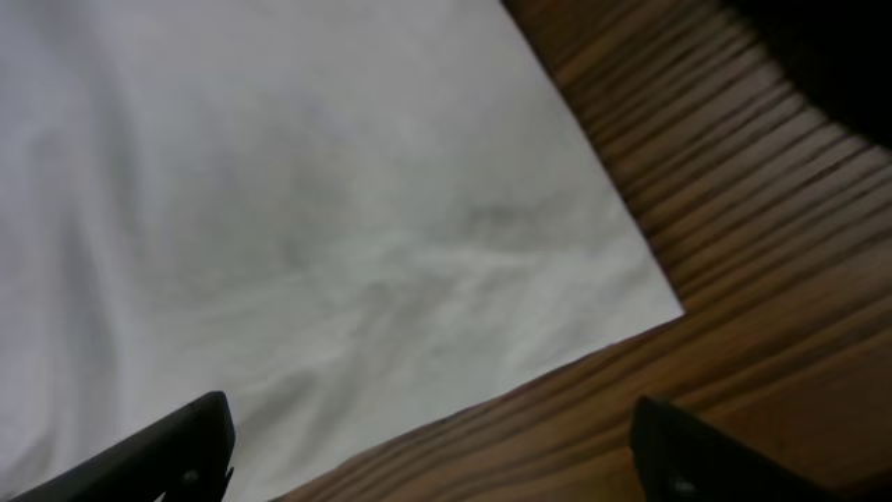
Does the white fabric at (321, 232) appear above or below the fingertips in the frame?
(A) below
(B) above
(B) above
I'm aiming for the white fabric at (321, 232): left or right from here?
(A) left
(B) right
(A) left
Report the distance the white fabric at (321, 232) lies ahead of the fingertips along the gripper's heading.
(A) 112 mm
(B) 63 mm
(B) 63 mm
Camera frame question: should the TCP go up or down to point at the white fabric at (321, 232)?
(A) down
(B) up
(B) up
